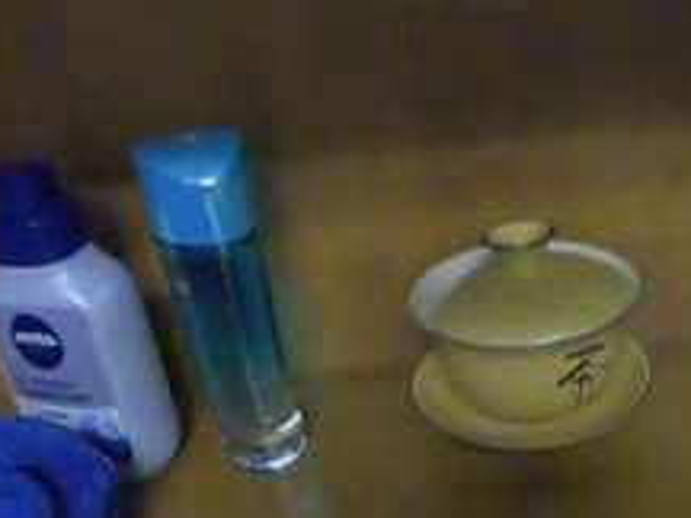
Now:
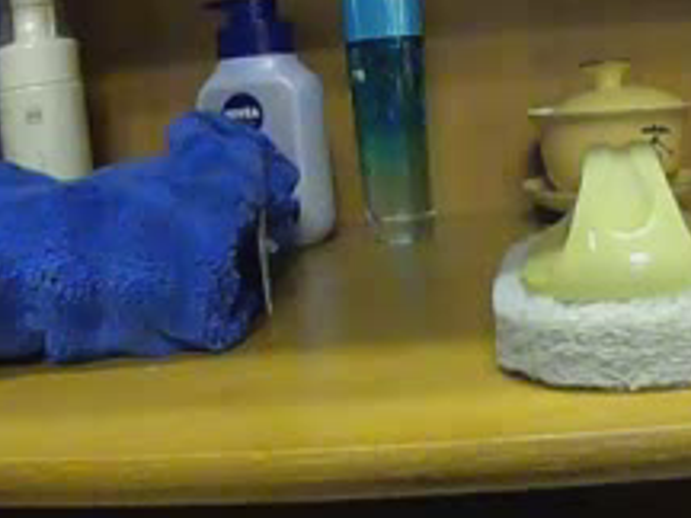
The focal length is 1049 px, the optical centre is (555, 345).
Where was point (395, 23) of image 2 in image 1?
[220, 223]
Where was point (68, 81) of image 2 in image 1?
out of view
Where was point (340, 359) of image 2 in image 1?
out of view
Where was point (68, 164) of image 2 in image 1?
out of view
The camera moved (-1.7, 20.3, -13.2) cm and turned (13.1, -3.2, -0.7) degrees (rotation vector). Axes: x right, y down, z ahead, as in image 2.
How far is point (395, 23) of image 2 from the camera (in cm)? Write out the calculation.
Match in image 1: (220, 223)
Lens distortion: too large to triangulate
Depth ~ 47.2 cm
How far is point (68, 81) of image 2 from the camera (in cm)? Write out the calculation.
Match in image 1: out of view, so can't triangulate
Depth ~ 47.6 cm
